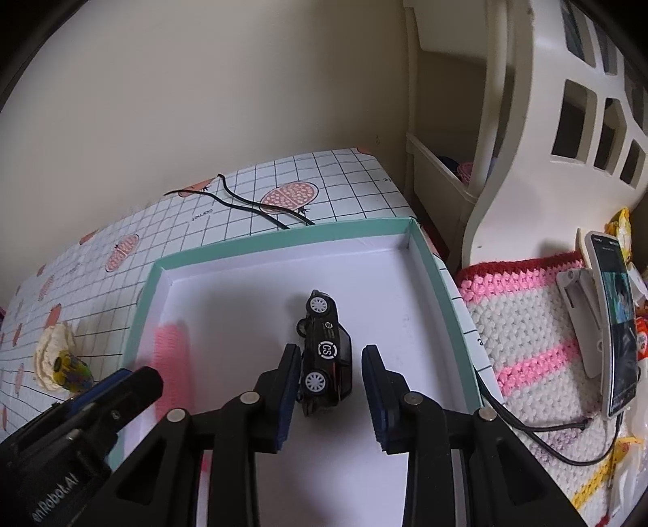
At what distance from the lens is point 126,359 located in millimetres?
139

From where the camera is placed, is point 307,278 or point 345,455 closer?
point 345,455

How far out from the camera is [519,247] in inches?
6.65

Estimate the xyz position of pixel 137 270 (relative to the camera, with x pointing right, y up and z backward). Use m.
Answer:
(-0.232, 0.016, -0.239)

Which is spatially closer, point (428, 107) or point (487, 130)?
point (487, 130)

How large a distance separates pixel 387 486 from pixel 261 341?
12.5cm

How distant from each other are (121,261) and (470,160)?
2.046 feet

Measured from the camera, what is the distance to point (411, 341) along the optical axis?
0.154 meters

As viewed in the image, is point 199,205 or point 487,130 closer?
point 487,130

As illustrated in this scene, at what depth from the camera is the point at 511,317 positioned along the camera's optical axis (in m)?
0.160

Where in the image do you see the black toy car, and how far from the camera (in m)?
[325, 356], 0.122 m

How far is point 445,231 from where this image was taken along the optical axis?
32.5cm

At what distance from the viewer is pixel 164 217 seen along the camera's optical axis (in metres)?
0.300

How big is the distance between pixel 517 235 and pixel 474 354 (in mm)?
107

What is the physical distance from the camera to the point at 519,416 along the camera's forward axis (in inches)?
4.50

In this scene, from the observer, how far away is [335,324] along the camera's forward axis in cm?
13.5

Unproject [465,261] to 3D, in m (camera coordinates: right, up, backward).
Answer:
(0.114, 0.019, -0.183)

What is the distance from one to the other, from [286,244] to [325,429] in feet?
0.455
